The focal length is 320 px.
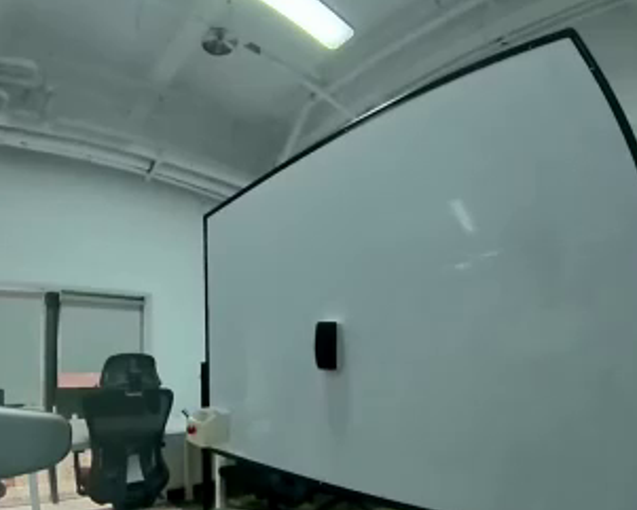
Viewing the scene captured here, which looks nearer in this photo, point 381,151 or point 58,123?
point 381,151

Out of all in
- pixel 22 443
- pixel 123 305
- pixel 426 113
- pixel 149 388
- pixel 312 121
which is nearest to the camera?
pixel 22 443

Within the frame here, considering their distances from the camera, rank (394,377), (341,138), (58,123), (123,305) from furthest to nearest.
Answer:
(123,305) > (58,123) > (341,138) > (394,377)

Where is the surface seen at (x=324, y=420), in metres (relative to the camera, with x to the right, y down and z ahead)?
(0.033, 0.375, 0.698)

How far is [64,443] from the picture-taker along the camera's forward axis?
0.074m

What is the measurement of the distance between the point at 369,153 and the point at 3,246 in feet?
8.115

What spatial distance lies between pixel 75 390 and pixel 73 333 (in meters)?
0.502

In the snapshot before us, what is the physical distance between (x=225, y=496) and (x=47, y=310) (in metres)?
1.983

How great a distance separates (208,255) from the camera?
1.130 metres

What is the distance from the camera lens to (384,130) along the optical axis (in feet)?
2.606

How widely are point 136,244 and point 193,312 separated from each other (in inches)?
31.27

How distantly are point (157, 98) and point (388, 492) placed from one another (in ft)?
10.084

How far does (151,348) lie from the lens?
7.535 ft

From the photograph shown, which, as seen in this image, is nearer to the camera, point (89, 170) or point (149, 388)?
point (149, 388)

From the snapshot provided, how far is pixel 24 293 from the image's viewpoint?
5.506 feet

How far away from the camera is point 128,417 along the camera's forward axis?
127.6 centimetres

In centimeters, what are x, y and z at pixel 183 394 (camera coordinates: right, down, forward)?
(-111.7, 117.7, 238.2)

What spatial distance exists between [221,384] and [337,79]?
8.870ft

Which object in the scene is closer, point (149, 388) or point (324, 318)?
point (324, 318)

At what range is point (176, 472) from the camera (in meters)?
1.997

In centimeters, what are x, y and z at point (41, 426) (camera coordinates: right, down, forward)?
(-9.0, 5.4, 6.8)

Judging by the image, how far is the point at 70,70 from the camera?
6.408ft

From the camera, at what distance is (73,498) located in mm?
1482
